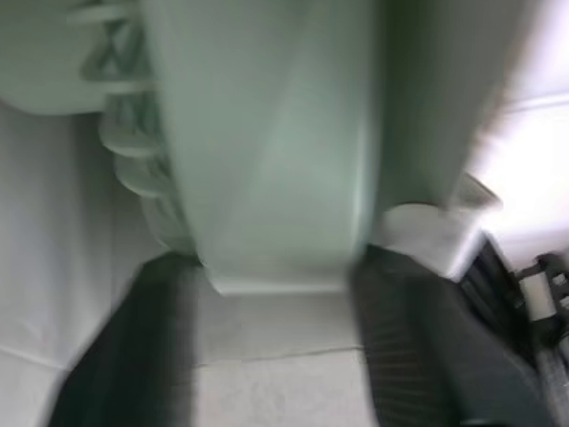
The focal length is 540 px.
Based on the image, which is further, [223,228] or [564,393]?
[564,393]

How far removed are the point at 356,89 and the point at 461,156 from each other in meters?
0.018

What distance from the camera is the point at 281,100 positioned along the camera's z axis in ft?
0.209

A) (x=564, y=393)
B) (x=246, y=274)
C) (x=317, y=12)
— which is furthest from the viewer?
(x=564, y=393)

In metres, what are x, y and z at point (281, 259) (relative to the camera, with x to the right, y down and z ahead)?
(-0.001, 0.007, 0.084)

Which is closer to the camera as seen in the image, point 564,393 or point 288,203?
point 288,203

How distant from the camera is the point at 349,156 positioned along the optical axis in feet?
0.229

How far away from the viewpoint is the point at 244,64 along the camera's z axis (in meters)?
0.062

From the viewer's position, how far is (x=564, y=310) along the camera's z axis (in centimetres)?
17.5

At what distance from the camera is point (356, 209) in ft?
0.253

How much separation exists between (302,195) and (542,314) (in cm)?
13.4

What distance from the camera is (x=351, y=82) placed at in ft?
0.210

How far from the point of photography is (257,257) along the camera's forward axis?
0.271ft

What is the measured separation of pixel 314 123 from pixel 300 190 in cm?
1.0

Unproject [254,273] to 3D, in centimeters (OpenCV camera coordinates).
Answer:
(-0.5, 1.0, 8.6)

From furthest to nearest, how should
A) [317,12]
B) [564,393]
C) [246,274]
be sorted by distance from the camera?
[564,393] > [246,274] > [317,12]

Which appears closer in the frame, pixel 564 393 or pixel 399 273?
pixel 399 273

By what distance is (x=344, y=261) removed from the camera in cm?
8.4

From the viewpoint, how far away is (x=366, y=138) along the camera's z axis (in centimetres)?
6.9

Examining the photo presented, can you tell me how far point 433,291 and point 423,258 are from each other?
1.6cm

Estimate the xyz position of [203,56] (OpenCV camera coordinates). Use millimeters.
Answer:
(-9, -18, 61)

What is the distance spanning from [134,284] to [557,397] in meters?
0.147
